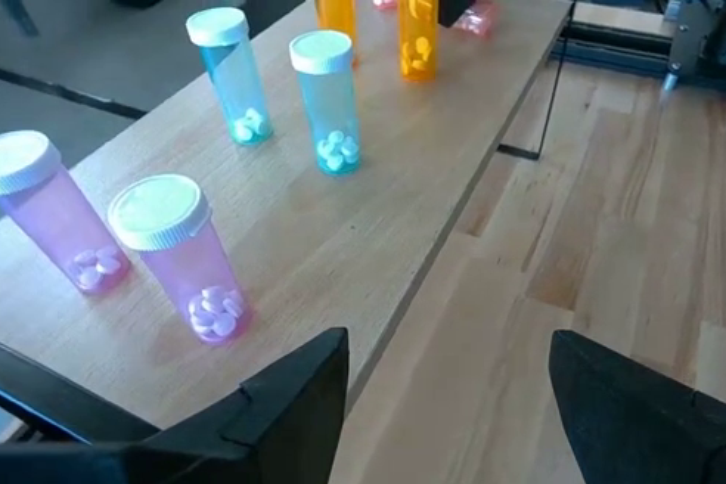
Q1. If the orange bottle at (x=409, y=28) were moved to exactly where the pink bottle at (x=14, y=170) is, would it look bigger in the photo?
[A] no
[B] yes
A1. B

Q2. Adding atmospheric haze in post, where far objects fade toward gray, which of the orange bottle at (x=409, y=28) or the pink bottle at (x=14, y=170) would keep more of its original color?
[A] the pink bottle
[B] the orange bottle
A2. A

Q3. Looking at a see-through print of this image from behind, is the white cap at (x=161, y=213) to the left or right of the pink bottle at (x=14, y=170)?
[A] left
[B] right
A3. A

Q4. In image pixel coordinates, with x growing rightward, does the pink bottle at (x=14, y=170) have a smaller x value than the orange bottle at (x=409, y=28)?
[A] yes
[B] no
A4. A

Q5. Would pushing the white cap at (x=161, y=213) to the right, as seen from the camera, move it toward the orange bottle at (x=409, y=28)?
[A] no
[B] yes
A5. B

